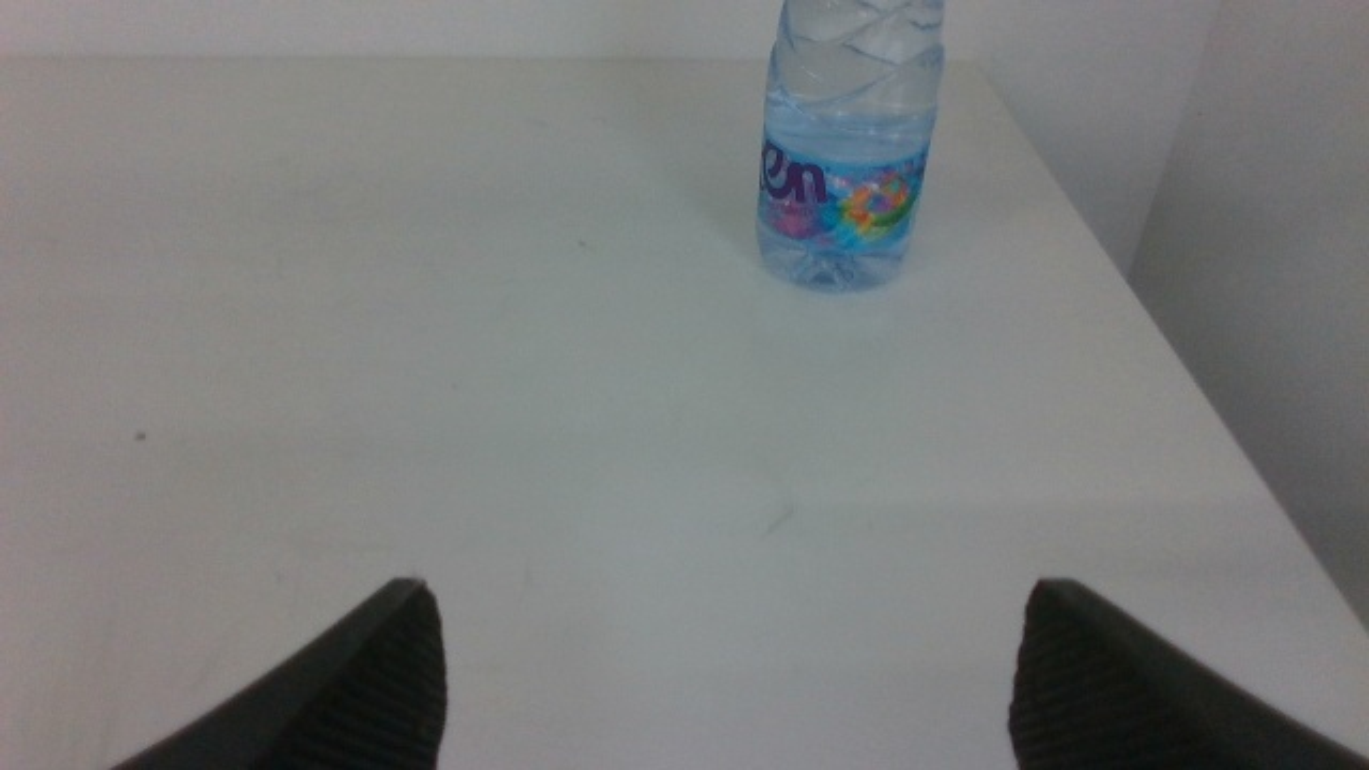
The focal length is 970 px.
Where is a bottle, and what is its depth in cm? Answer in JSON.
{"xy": [858, 54], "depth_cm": 33.9}
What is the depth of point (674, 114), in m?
0.533
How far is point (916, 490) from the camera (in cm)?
31.3
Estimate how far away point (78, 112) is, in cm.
52.0
